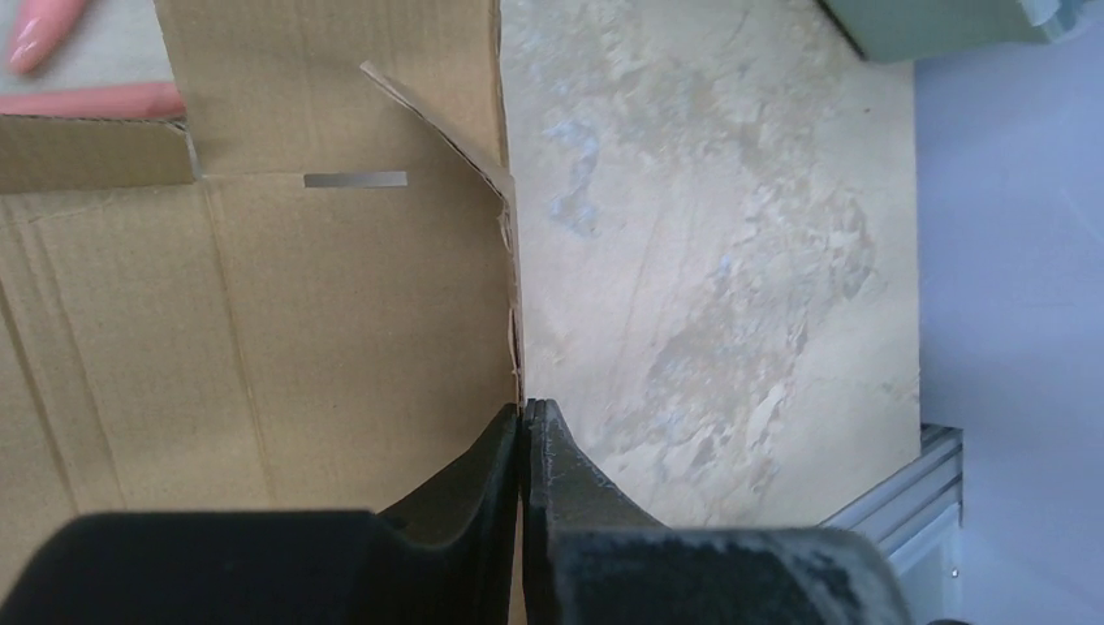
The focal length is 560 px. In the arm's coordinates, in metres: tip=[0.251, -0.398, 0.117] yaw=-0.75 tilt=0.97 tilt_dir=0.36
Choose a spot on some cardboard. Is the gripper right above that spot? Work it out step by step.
Cardboard: pixel (258, 348)
Spot straight below the gripper: (448, 385)
Error right in the picture ≈ -0.056 m
Error up in the picture ≈ 0.011 m
Picture right, in the arm's axes = (cos(yaw), sin(yaw)) = (cos(-0.75), sin(-0.75)) = (0.732, -0.682)
Picture up, in the arm's axes = (-sin(yaw), cos(yaw)) = (0.682, 0.732)
Move = error right · picture right + error up · picture up = -0.056 · (0.732, -0.682) + 0.011 · (0.682, 0.732) = (-0.033, 0.046) m
Goal = tip + move = (0.251, -0.398) + (-0.033, 0.046) = (0.218, -0.352) m
Length of the move = √((-0.033)² + 0.046²) = 0.057 m
Lined up (within 0.02 m)? 0.057 ≥ 0.02, so no
